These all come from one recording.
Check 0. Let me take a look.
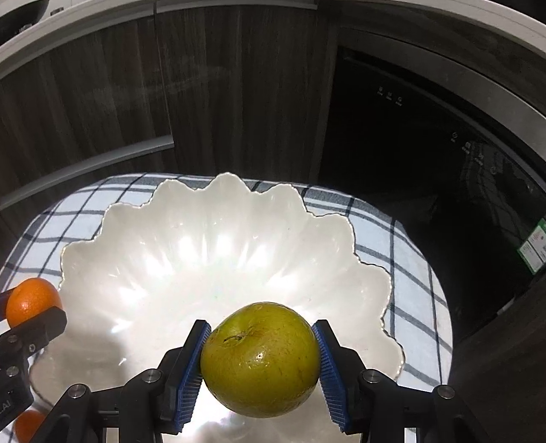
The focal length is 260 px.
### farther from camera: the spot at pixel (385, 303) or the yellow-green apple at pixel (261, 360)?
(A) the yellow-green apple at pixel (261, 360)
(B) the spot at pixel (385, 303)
B

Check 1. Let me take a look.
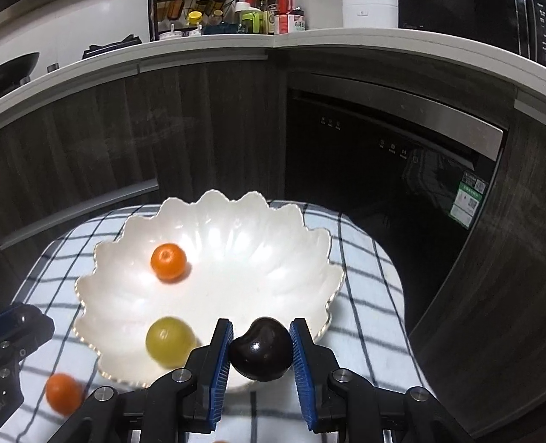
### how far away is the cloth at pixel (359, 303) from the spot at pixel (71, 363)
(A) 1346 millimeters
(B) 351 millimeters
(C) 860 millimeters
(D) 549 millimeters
B

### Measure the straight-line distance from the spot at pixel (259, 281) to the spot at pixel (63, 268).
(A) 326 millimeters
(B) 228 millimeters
A

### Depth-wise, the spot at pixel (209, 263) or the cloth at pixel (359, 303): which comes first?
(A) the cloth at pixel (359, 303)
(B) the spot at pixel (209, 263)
A

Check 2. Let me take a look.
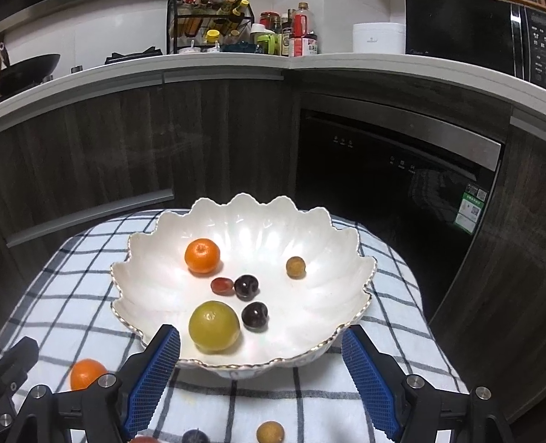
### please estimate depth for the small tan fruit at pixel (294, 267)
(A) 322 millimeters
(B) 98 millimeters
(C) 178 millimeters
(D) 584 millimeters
A

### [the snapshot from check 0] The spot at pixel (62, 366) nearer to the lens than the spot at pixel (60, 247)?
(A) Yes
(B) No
A

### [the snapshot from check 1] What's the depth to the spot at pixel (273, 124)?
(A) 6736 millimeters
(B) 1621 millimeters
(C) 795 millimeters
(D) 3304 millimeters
C

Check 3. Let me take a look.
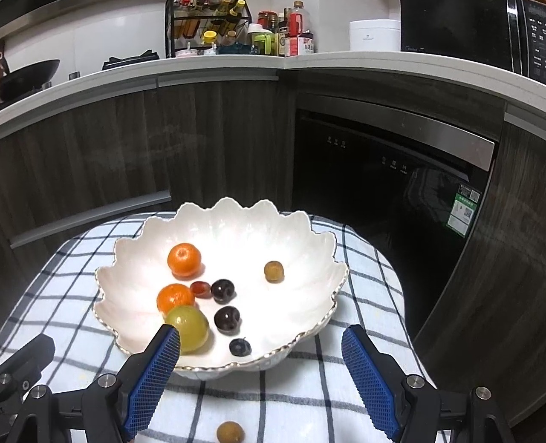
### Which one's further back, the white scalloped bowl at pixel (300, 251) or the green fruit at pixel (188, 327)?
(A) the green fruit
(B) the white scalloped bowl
B

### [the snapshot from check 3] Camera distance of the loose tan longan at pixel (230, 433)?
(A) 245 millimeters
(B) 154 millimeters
B

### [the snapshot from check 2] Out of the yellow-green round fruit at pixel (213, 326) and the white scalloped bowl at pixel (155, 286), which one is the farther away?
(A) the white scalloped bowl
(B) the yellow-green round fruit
A

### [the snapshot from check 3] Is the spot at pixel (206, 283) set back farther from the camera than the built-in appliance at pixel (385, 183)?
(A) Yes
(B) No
B

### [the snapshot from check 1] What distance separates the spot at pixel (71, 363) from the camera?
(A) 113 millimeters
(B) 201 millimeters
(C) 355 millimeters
B

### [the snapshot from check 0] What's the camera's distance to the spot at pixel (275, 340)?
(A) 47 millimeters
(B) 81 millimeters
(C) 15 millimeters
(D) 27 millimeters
B

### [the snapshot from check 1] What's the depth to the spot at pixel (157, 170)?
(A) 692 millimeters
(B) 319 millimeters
A

